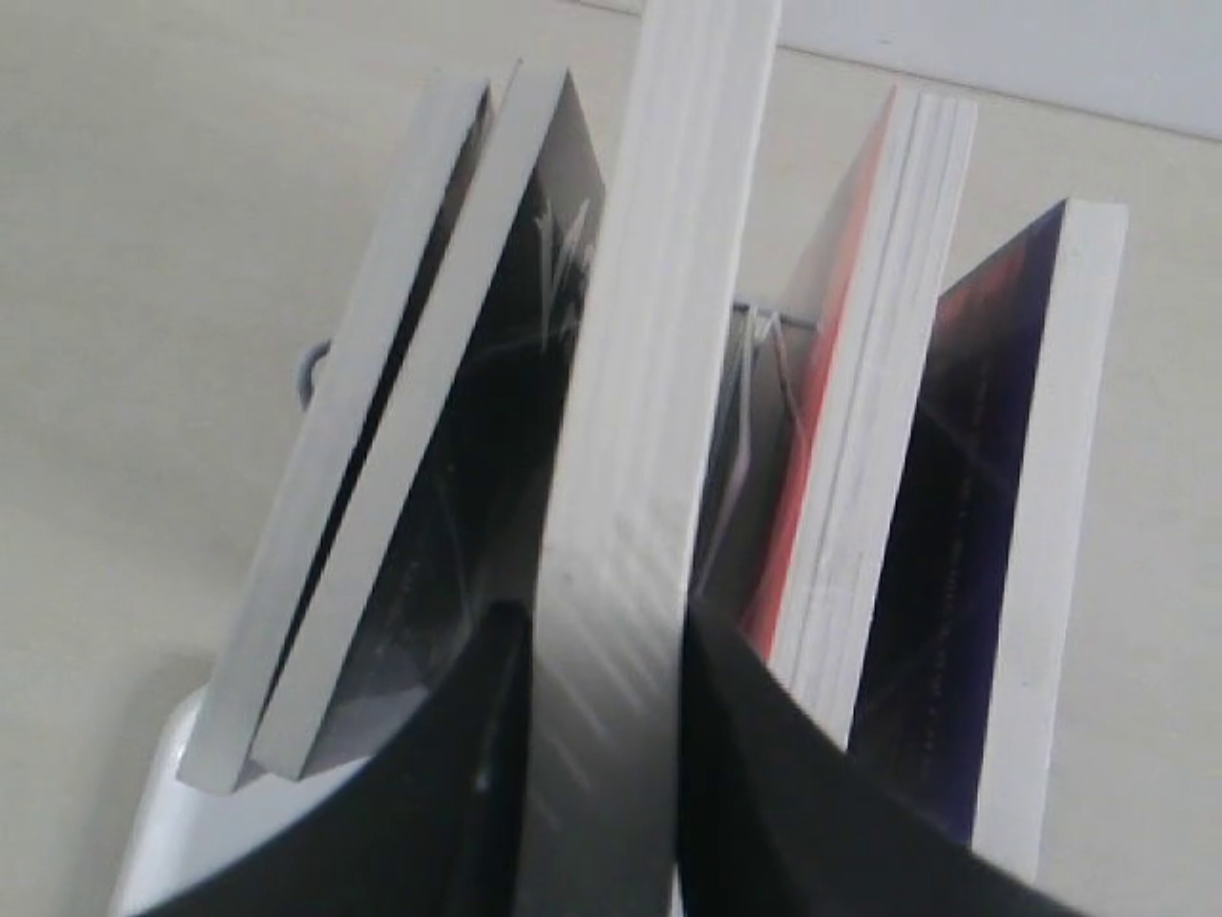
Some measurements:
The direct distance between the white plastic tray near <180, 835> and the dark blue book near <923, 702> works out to 12 in.
